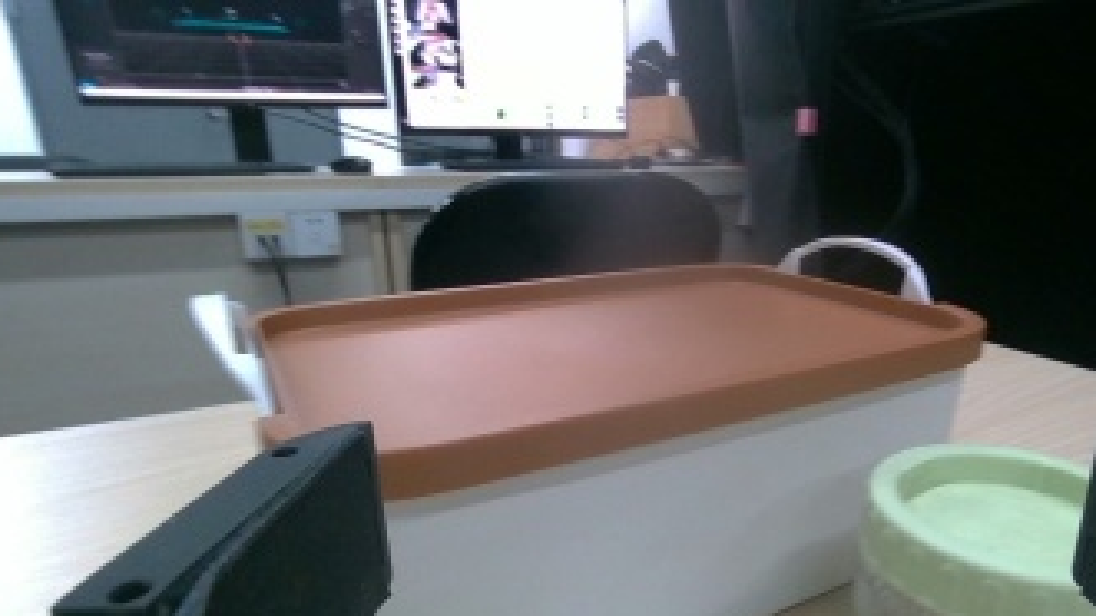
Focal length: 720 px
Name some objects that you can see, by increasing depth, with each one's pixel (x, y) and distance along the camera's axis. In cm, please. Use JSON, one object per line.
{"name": "black chair", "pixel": [504, 226], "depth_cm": 91.5}
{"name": "black keyboard", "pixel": [120, 170], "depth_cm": 131.7}
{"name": "white power socket", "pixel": [266, 236], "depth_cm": 132.3}
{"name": "computer monitor", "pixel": [246, 57], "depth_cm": 152.5}
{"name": "computer monitor", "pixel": [504, 71], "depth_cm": 172.4}
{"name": "cardboard box", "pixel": [657, 124], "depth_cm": 229.4}

